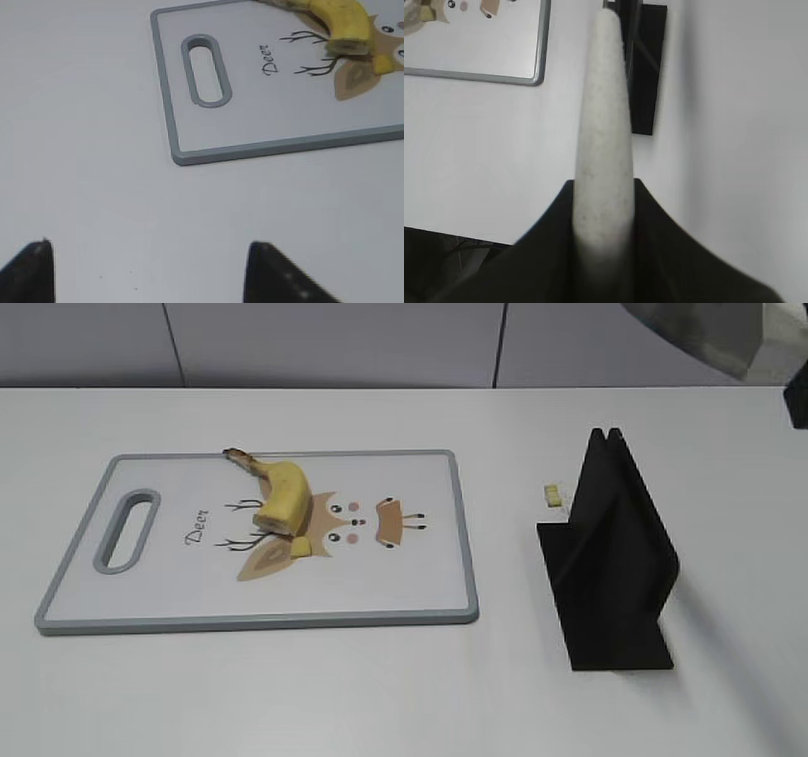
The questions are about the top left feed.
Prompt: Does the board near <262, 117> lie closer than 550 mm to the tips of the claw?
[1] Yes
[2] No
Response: [1] Yes

